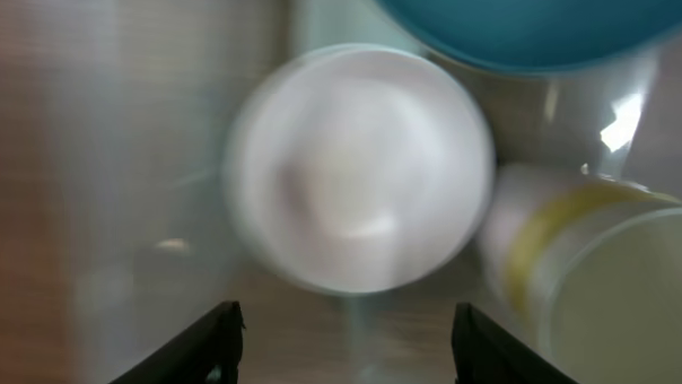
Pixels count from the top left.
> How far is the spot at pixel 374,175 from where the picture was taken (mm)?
204
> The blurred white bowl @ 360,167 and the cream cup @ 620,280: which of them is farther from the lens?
blurred white bowl
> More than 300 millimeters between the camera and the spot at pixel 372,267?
no
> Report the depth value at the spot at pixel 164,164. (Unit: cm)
22.9
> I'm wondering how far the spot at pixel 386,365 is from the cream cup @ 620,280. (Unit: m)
0.196
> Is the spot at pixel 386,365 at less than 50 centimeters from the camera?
yes
